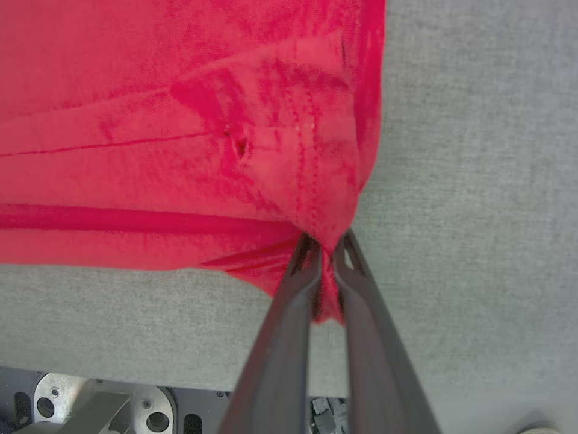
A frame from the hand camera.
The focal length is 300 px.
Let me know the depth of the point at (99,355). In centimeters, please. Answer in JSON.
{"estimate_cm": 14.8}
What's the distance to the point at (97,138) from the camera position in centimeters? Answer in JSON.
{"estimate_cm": 11.3}
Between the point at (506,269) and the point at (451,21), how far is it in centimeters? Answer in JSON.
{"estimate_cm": 10.1}
